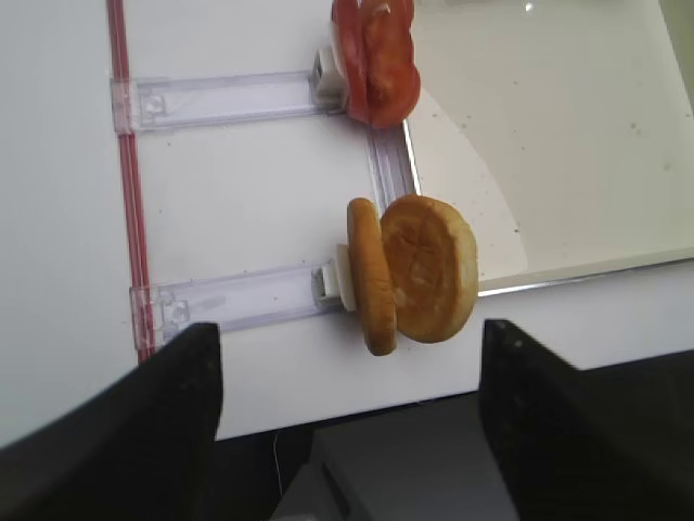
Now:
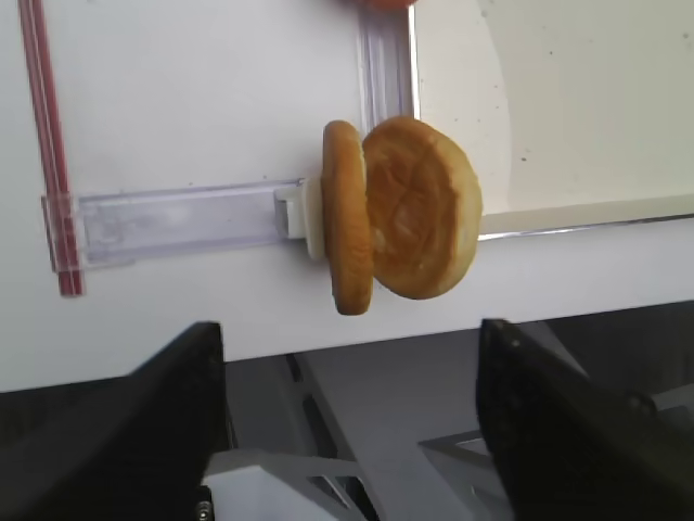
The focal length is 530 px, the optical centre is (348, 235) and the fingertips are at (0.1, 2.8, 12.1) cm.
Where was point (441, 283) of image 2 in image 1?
[454, 317]
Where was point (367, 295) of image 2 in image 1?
[392, 323]
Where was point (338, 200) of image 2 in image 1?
[361, 248]
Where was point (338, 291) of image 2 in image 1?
[368, 327]
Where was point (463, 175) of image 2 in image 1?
[457, 223]
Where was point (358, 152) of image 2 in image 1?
[374, 214]
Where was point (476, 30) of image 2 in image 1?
[458, 141]
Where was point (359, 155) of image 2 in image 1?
[375, 217]
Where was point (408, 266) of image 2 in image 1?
[425, 311]
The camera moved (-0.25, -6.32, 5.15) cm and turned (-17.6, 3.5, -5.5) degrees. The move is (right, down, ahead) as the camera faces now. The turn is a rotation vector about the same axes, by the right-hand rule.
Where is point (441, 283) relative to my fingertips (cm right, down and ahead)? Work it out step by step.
In image 1: (454, 317)
Lens distortion: small
With the camera's turn undone = (454, 317) rotated by (17.6, -3.5, 5.5) degrees = (420, 161)
Parallax in y = 161 - 283 = -122 px
Pixels from centre = 161 - 235 = -74 px
Depth = (focal length * move down - pixels from centre * move ahead) / parallax = (530 * (-6.32) - (-74) * 5.15) / (-122) = (-3349.6 - (-381.1)) / (-122) = -2968.5 / (-122) = 24.3 cm
Right of the camera = (x - centre x) * depth / focal length = (441 - 348) * 24.3 / 530 = 4.3 cm
Down from the camera = (y - centre y) * depth / focal length = (283 - 235) * 24.3 / 530 = 2.2 cm
From the fingertips = (right, down, depth) - fingertips = (4.3, 2.2, 24.3) - (0.1, 2.8, 12.1) = (4.2, -0.6, 12.2) cm
Between the fingers? no
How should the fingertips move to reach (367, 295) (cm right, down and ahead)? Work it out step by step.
In image 1: (392, 323)
Lens distortion: small
With the camera's turn undone = (392, 323) rotated by (17.6, -3.5, 5.5) degrees = (358, 161)
Parallax in y = 161 - 295 = -134 px
Pixels from centre = 161 - 235 = -74 px
Depth = (focal length * move down - pixels from centre * move ahead) / parallax = (530 * (-6.32) - (-74) * 5.15) / (-134) = (-3349.6 - (-381.1)) / (-134) = -2968.5 / (-134) = 22.2 cm
Right of the camera = (x - centre x) * depth / focal length = (367 - 348) * 22.2 / 530 = 0.8 cm
Down from the camera = (y - centre y) * depth / focal length = (295 - 235) * 22.2 / 530 = 2.5 cm
From the fingertips = (right, down, depth) - fingertips = (0.8, 2.5, 22.2) - (0.1, 2.8, 12.1) = (0.7, -0.3, 10.1) cm
Between the fingers? no
